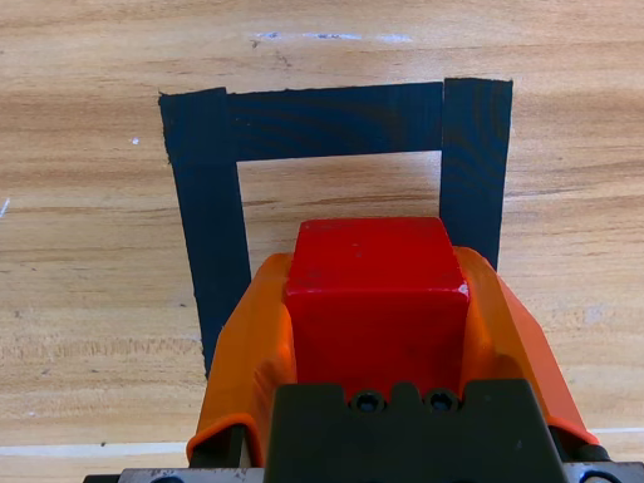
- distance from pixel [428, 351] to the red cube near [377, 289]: 2.1 cm
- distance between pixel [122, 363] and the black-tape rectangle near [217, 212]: 7.0 cm
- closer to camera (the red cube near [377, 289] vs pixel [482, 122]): the red cube near [377, 289]
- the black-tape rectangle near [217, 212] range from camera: 15.8 cm
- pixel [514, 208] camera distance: 15.4 cm
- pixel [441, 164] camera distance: 14.9 cm
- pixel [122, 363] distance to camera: 18.1 cm
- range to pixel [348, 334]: 11.2 cm
